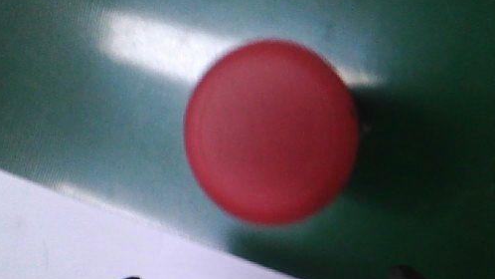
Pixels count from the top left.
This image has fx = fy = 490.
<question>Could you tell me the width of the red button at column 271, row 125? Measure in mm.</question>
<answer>~40mm</answer>
